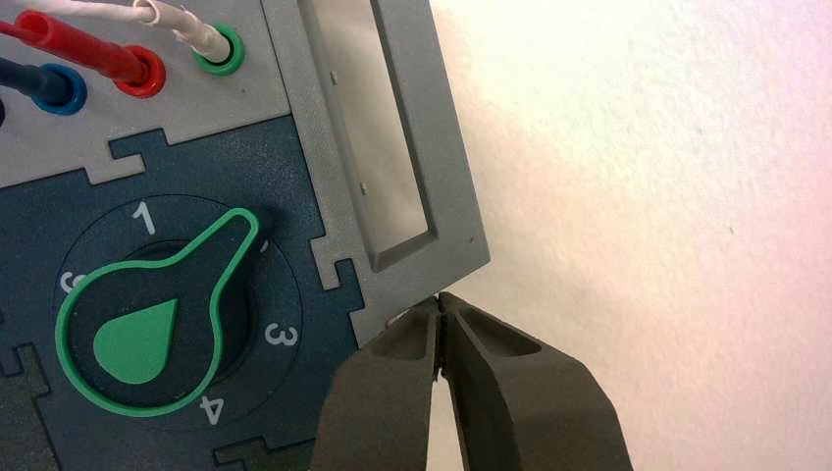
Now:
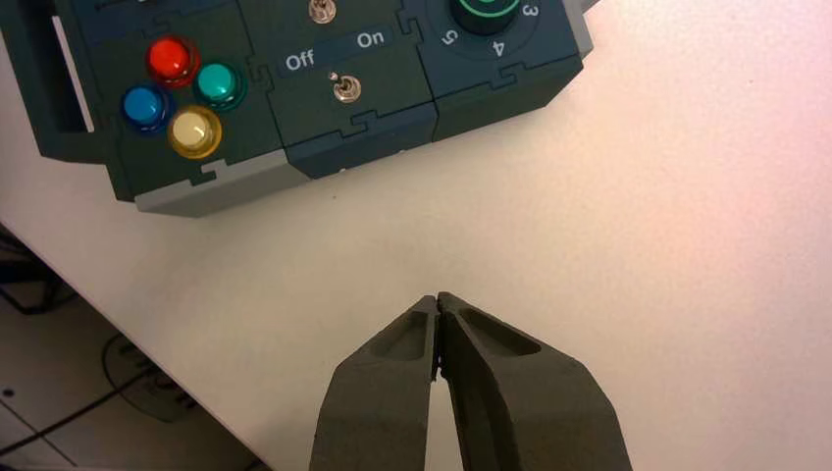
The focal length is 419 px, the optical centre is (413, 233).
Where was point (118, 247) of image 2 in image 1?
out of view
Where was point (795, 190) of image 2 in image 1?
[811, 395]
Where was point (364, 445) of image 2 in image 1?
on the gripper
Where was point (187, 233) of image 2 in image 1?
out of view
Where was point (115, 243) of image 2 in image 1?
out of view
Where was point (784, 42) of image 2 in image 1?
[793, 175]
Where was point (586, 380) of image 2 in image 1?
on the gripper
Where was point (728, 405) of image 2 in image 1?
out of view
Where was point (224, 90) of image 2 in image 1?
out of view
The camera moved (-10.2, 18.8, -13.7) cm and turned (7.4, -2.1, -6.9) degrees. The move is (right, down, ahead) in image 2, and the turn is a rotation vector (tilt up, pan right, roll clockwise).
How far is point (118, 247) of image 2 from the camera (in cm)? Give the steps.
Same point in image 1: out of view, so can't triangulate
Depth ~ 34.3 cm
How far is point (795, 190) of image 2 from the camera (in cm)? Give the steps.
Same point in image 1: (811, 395)
Lens distortion: small
Corrected for the turn = (811, 395) rotated by (-7.4, 2.1, 6.9) degrees = (843, 523)
Shift in y = 523 - 190 = 333 px
Pixels from centre = 523 - 233 = 290 px
Depth = (focal length * move down - pixels from centre * move ahead) / shift = (419 * 18.8 - 290 * (-13.7)) / 333 = (7877.2 - (-3973)) / 333 = 11850.2 / 333 = 35.6 cm
